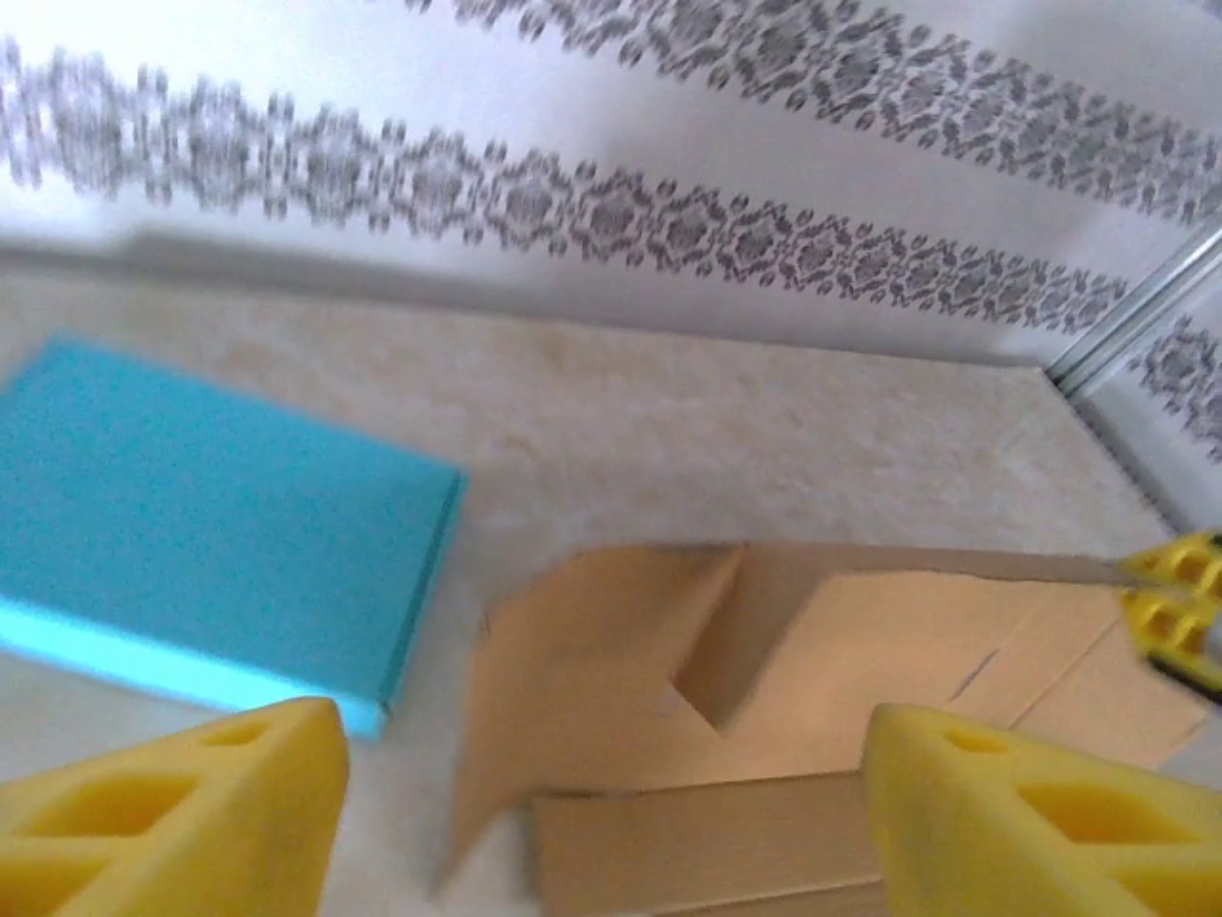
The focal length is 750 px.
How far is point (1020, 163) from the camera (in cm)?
56.7
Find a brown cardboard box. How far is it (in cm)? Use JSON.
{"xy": [642, 669], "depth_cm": 26.9}
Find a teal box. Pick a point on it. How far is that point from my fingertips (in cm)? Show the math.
Where the fingertips would meet: at (604, 739), depth ≈ 9.4 cm
Teal box: at (218, 549), depth ≈ 30.8 cm
Forward = object depth − fingertip depth = 30.8 − 9.4 = 21.4 cm
Right of the fingertips ≈ -15.7 cm
Down from the fingertips ≈ 0.1 cm
Total distance = √(forward² + right² + down²) = √(21.4² + (-15.7)² + 0.1²) = 26.5 cm
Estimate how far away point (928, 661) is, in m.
0.289
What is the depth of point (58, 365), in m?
0.333
